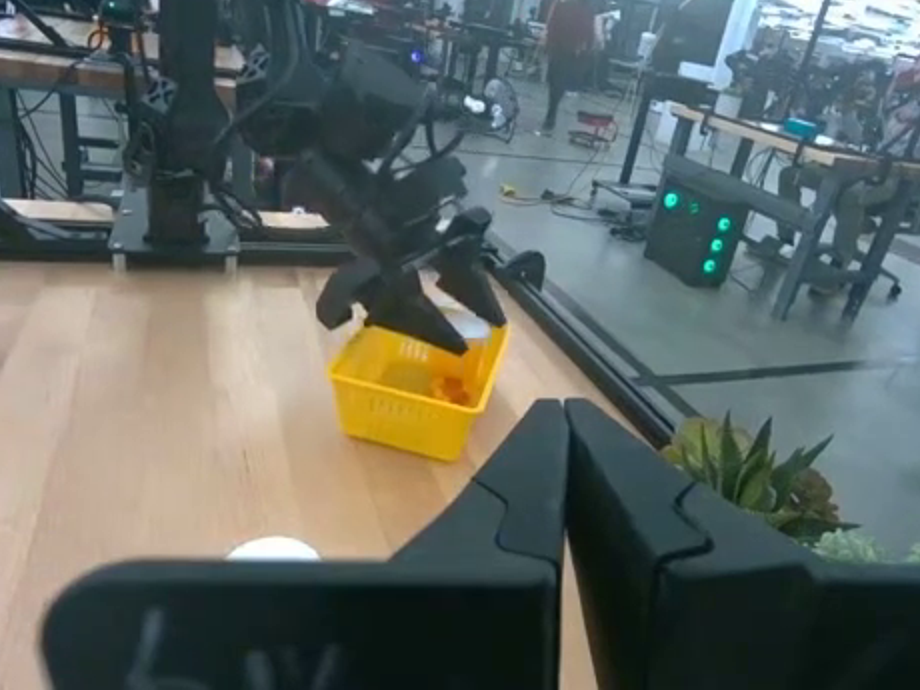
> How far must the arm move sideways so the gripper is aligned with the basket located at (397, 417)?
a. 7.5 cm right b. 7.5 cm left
b
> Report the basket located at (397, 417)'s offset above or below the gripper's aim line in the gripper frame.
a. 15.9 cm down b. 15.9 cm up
a
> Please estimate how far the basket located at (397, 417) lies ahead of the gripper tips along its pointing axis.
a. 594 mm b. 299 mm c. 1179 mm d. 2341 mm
b
